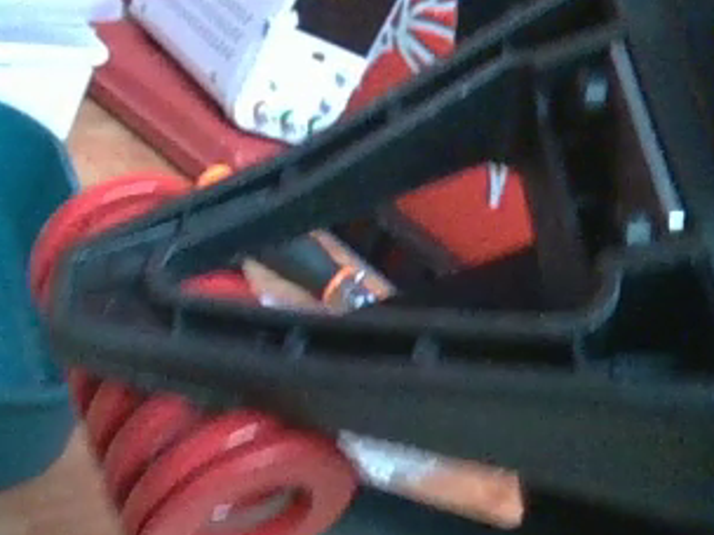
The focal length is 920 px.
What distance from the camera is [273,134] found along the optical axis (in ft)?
2.20

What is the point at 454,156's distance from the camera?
0.12 m

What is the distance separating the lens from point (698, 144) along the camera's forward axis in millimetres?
95

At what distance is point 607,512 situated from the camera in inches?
4.93

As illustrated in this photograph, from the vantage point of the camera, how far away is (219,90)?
0.66m

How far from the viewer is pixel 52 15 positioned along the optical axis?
553 mm

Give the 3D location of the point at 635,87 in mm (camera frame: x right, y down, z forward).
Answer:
(30, -19, 102)

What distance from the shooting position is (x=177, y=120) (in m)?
0.66

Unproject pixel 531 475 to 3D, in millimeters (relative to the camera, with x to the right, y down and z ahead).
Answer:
(18, 21, 93)

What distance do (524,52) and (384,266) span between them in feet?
1.95

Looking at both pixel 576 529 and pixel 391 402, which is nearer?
pixel 391 402

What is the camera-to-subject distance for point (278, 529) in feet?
0.38

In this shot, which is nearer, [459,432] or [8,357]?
[459,432]

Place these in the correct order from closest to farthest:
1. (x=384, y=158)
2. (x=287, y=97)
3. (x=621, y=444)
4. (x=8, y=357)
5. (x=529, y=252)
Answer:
(x=621, y=444)
(x=384, y=158)
(x=529, y=252)
(x=8, y=357)
(x=287, y=97)

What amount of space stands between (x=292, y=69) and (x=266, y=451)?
572 mm

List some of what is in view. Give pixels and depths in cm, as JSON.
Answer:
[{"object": "large spring", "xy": [200, 458], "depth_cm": 10.1}]

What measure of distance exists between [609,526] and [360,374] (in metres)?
0.05

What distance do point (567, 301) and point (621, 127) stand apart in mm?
20
